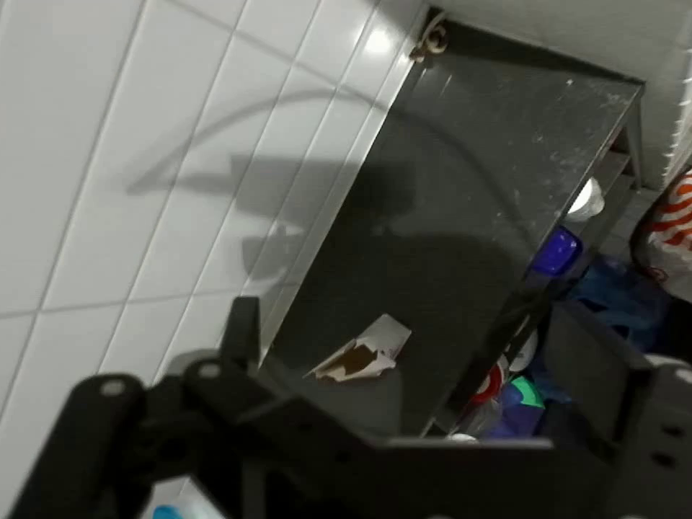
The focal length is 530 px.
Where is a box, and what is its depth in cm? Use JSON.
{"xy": [384, 337], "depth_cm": 53.9}
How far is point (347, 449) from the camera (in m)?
0.084
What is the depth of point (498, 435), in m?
1.439
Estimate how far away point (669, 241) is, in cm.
111.1
